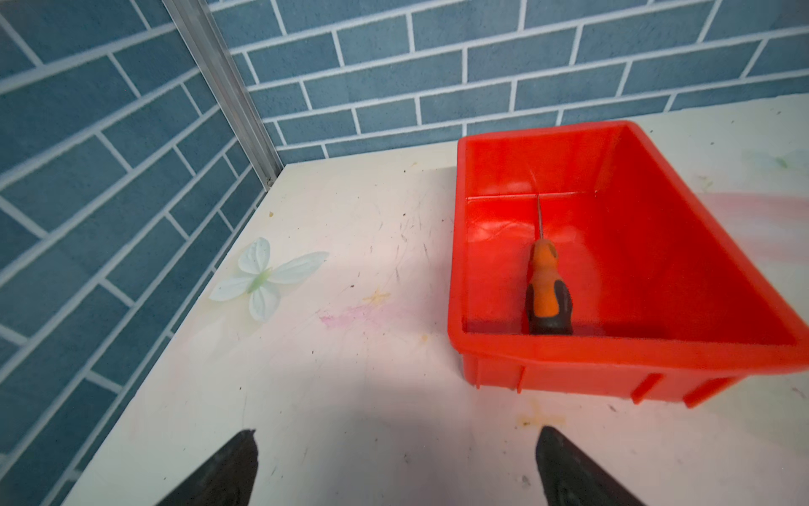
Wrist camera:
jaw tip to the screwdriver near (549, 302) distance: 13.8 cm
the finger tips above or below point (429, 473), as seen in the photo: above
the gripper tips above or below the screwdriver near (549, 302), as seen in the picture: below
